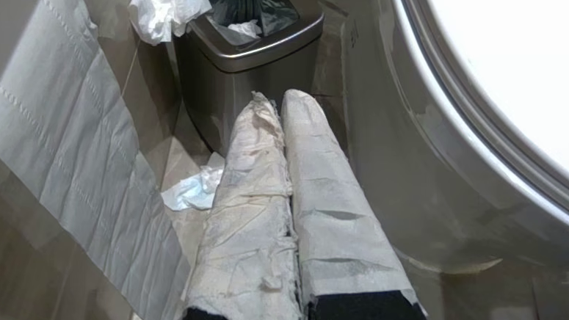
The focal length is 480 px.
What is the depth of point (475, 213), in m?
0.464
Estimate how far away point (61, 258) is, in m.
0.454
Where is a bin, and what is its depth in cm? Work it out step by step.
Pixel: (227, 67)
Edge pixels: (176, 56), (321, 34)
Apparent size = √((321 - 176)² + (56 - 34)²) = 147 px
Real size ≈ 20.4 cm
Distance from the camera = focal length × real size / apparent size = 480 × 20.4 / 147 = 66.6 cm
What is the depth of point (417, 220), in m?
0.669
